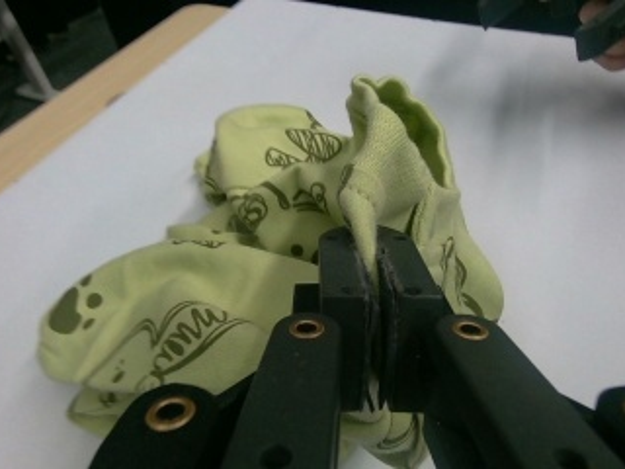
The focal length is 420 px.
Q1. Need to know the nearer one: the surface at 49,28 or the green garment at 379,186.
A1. the green garment at 379,186

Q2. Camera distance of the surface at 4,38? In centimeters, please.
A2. 148.0 centimeters

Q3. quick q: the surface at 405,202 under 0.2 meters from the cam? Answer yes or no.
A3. yes

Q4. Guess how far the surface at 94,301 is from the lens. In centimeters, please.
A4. 18.7 centimeters

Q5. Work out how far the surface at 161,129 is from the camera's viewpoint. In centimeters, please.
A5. 37.3 centimeters

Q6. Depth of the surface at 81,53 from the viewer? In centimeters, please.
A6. 186.1 centimeters

